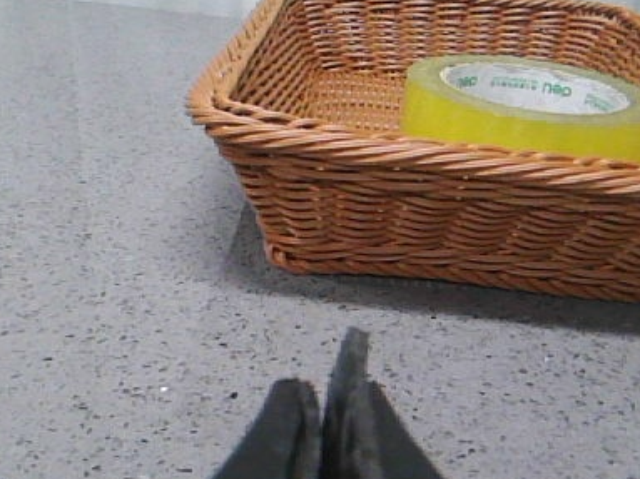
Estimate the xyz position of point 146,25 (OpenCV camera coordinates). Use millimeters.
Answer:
(-145, -178, 691)

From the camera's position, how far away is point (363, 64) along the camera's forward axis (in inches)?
22.27

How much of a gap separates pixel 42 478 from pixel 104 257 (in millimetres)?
121

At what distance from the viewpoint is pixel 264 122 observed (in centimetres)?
26.8

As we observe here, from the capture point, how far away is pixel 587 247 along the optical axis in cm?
29.1

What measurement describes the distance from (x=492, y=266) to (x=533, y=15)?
12.17 inches

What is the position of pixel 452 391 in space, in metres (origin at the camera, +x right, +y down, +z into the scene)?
(0.042, 0.048, 0.258)

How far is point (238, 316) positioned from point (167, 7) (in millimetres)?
535

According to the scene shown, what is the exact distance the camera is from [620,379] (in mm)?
272

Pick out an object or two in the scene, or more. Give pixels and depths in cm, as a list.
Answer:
- brown basket (500,216): 28.1 cm

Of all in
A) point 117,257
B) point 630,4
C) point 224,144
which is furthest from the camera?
point 630,4

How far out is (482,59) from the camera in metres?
0.398

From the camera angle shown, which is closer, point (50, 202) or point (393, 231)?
point (393, 231)

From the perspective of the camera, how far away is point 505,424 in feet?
0.802

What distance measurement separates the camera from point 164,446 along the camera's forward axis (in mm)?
224

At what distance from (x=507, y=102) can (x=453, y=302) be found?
0.445 feet

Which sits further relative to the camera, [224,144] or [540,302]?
[540,302]

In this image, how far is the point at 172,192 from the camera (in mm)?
383
